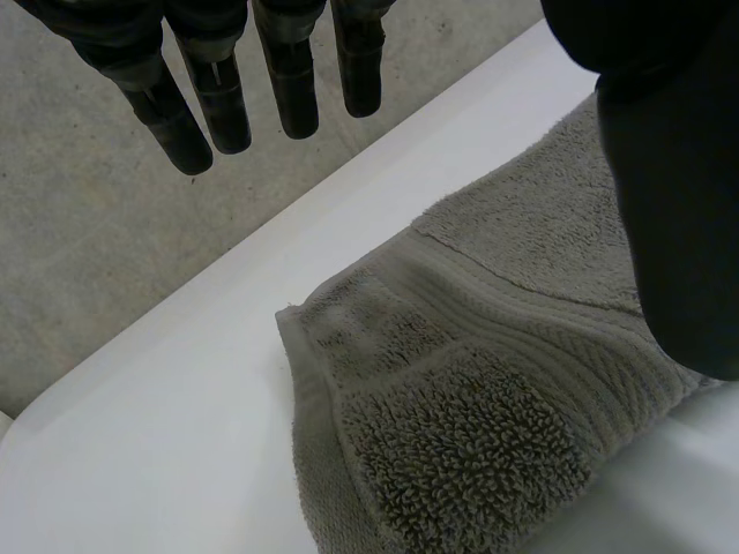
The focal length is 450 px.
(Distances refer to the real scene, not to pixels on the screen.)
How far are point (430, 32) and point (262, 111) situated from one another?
0.897ft

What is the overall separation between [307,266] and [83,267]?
0.348 metres

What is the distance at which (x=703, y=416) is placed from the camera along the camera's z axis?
0.407 feet

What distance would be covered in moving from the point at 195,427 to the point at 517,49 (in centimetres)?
63.2

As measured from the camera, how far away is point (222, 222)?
61.0 cm

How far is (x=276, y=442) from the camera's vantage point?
0.713 feet

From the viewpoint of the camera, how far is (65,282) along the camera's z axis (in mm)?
555

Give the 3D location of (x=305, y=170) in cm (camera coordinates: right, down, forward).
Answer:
(-9.1, -15.5, 63.5)

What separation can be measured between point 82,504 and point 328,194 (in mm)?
388

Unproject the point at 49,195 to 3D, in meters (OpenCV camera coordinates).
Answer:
(-0.377, -0.100, 0.527)

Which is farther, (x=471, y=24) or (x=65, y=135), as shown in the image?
(x=471, y=24)

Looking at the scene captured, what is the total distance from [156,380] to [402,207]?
0.814 ft

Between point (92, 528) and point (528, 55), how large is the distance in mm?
631

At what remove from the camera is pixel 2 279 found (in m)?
0.530

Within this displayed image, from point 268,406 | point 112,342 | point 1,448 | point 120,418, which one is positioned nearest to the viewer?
point 268,406

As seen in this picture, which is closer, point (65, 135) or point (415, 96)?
point (65, 135)

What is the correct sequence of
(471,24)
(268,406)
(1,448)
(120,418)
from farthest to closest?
(471,24) → (1,448) → (120,418) → (268,406)

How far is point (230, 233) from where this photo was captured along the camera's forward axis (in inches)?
24.28

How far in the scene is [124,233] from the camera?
568 mm

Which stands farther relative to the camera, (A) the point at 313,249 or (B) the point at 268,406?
(A) the point at 313,249

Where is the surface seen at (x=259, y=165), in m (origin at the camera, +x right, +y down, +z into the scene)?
(-0.150, -0.156, 0.610)

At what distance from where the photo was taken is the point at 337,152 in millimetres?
647

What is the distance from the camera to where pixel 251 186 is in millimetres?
612
